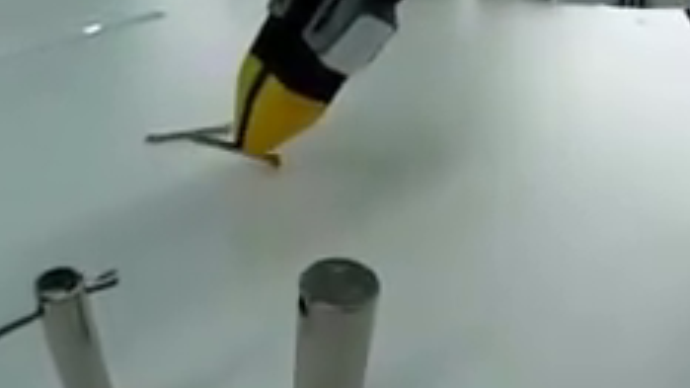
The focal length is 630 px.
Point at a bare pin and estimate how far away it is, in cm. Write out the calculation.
Location: (327, 365)
Edge pixels: (295, 362), (365, 368)
Size in pixels = sqrt((365 - 295)^2 + (368 - 362)^2) = 70 px
Physical size ≈ 1.8 cm
Distance from the camera = focal length * physical size / size in pixels = 630 * 1.8 / 70 = 16.2 cm
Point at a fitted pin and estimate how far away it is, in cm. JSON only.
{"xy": [78, 365], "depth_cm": 15.2}
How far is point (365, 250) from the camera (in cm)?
27.3
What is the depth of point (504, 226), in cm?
30.2
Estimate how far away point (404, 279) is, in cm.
26.0
